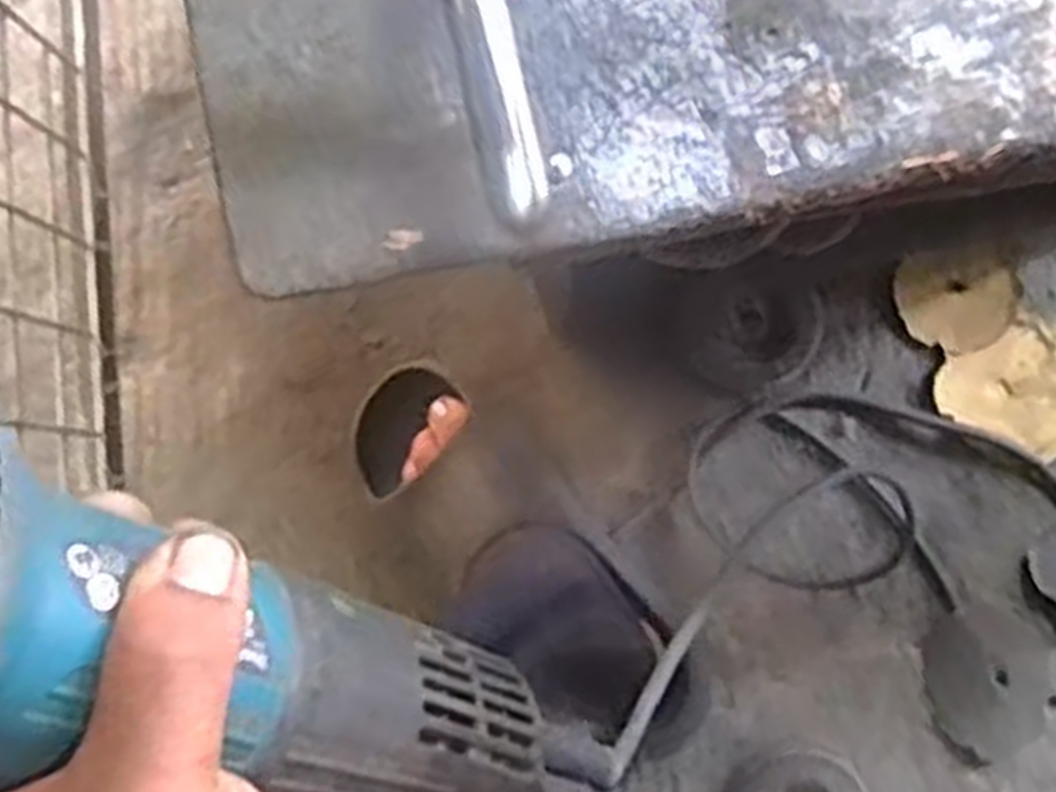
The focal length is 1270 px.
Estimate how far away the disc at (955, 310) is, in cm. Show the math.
Edge pixels: (891, 302), (1022, 302)
Actual size ≈ 9.0 cm
Size in pixels = 1022 - 891 = 131 px
Depth = focal length · actual size / size in pixels = 1270 · 9.0 / 131 = 87.3 cm
